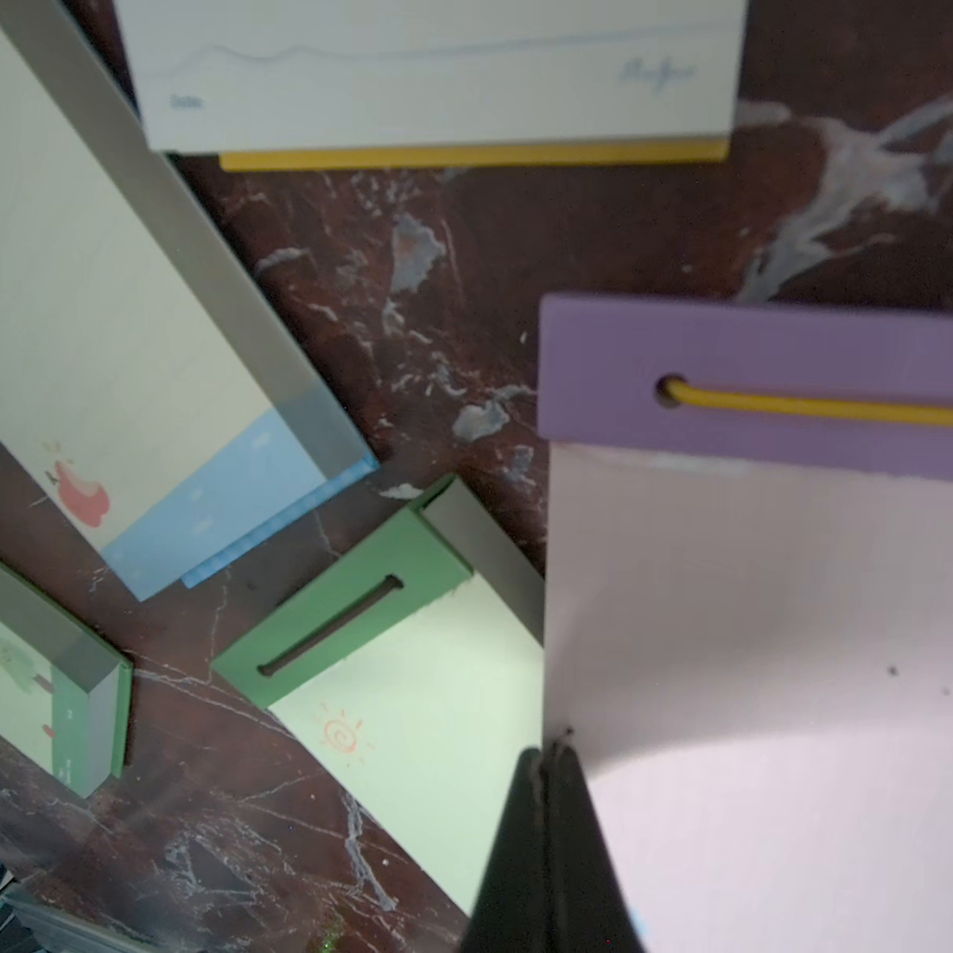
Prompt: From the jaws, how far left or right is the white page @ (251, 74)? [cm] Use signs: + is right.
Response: -4.4

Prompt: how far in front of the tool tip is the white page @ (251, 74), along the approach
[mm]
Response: 32

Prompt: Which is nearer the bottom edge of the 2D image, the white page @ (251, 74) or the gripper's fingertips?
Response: the gripper's fingertips

